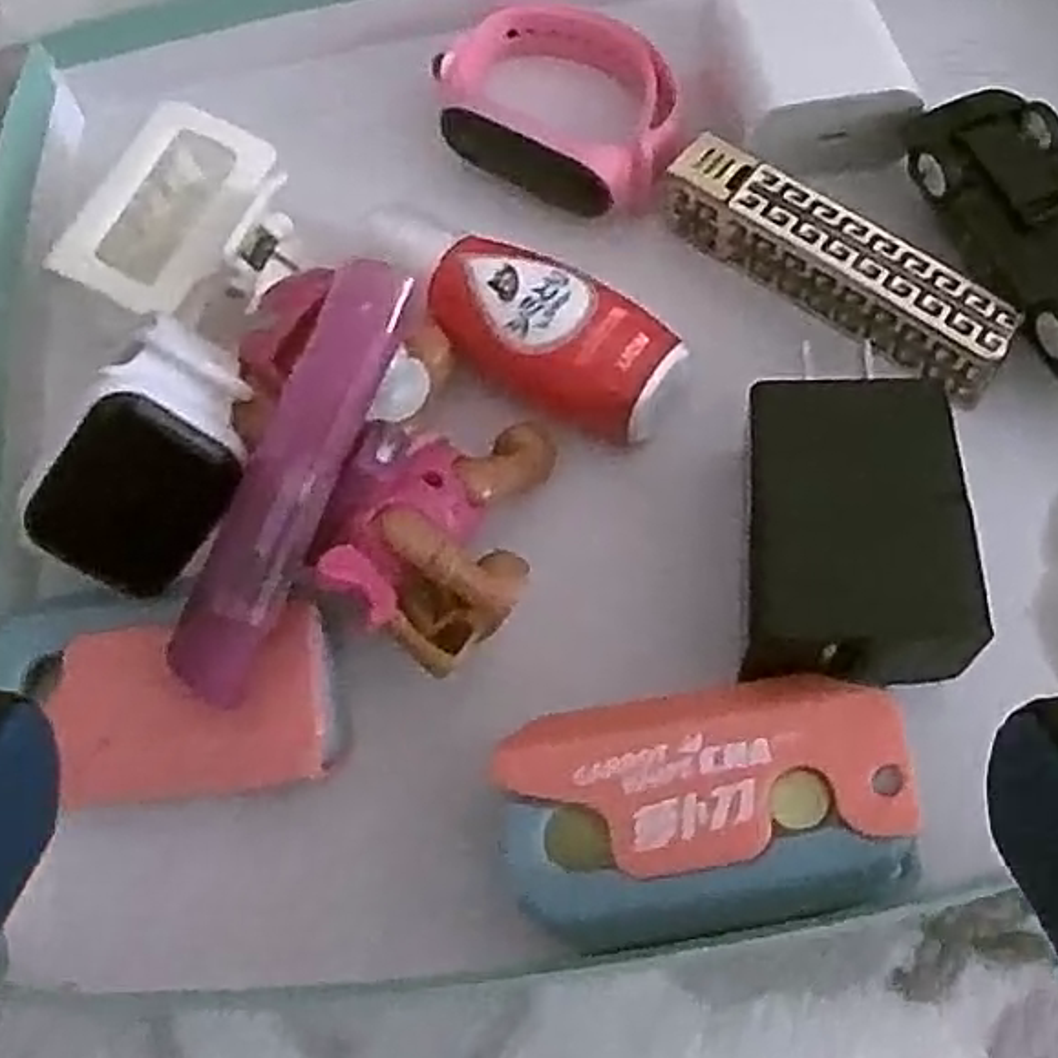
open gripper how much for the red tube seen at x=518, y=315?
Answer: 0.028 meters
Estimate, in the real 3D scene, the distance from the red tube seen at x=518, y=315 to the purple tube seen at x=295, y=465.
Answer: 0.057 meters
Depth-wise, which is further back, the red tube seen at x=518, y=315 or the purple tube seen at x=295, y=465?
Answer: the red tube
